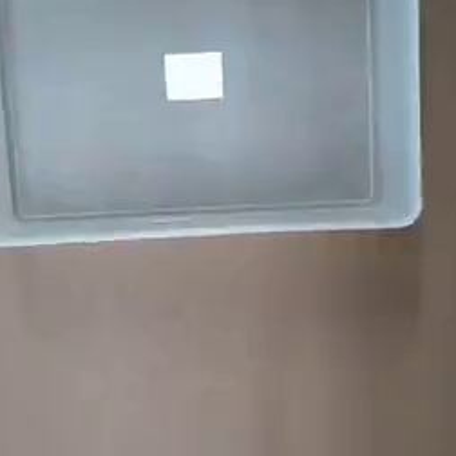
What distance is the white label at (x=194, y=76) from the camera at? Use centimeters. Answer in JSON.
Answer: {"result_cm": 56}
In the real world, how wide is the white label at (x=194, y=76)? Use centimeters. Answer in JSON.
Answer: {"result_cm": 5}
